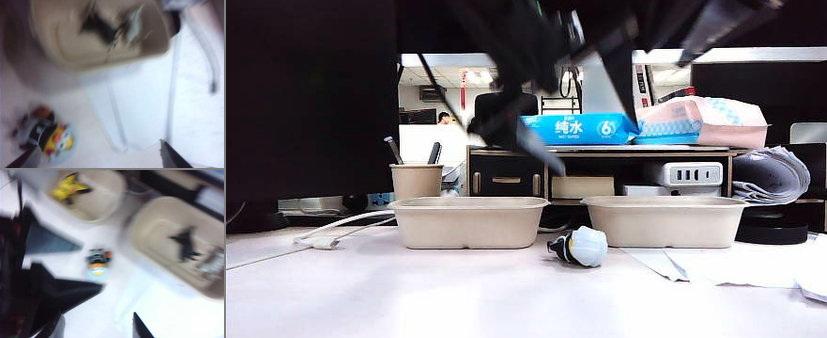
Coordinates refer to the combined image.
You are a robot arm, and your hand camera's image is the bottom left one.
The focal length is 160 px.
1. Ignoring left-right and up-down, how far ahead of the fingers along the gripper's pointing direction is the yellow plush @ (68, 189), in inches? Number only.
12.0
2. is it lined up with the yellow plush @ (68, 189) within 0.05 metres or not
No
